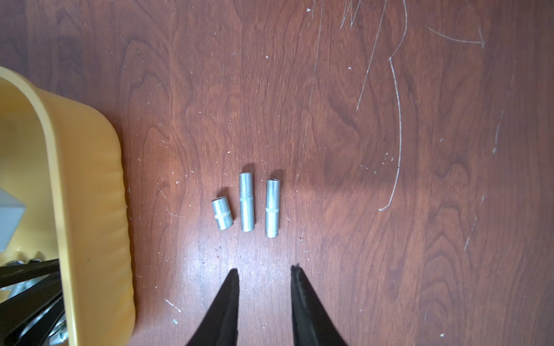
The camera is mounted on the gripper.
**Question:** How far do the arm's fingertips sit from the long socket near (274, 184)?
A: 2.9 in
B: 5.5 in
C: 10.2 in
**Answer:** A: 2.9 in

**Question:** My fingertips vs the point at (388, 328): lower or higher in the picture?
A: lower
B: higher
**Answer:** B: higher

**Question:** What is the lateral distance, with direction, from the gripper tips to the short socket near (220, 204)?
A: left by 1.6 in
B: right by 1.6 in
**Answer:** A: left by 1.6 in

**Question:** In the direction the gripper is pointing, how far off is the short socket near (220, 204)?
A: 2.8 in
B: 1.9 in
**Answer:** A: 2.8 in

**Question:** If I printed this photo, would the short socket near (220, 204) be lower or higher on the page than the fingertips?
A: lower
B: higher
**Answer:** B: higher

